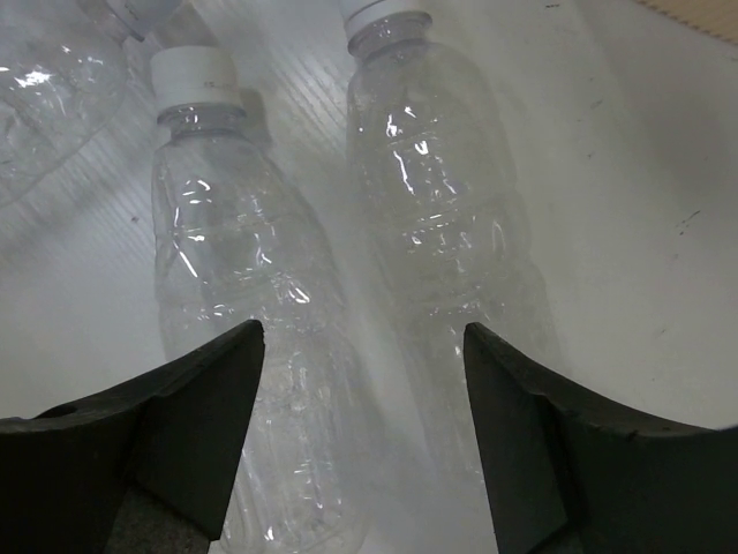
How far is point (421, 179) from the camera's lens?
0.206 m

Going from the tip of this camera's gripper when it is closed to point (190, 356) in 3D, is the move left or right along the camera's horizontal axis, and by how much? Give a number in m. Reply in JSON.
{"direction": "left", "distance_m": 0.040}

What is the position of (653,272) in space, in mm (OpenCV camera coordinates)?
(131, 0, 214)

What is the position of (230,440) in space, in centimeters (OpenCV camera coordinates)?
(-3.9, 4.4, 11.8)

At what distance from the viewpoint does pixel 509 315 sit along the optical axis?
217mm

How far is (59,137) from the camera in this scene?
201 mm

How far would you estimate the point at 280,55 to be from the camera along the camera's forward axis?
0.196 m

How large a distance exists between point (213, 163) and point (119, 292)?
0.254 feet

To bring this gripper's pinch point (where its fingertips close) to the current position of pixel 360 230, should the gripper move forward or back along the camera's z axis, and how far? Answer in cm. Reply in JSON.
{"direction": "forward", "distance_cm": 6.0}

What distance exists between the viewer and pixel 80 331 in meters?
0.216

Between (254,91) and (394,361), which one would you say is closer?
(254,91)

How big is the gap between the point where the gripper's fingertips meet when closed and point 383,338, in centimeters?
7.1

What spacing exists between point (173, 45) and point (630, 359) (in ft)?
0.845

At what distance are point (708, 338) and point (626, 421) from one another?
19.6cm

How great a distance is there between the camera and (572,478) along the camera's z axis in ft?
0.216

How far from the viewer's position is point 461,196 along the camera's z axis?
0.680ft

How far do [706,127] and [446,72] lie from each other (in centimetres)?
12.1

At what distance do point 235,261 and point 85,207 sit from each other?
0.073 metres

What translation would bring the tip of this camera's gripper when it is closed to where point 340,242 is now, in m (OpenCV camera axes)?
(-0.012, -0.033, 0.061)

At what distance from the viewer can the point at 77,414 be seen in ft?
0.236

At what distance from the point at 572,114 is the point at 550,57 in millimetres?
27

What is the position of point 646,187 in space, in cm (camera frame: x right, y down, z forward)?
(12.3, -4.0, 20.7)

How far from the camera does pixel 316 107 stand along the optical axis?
0.656 ft
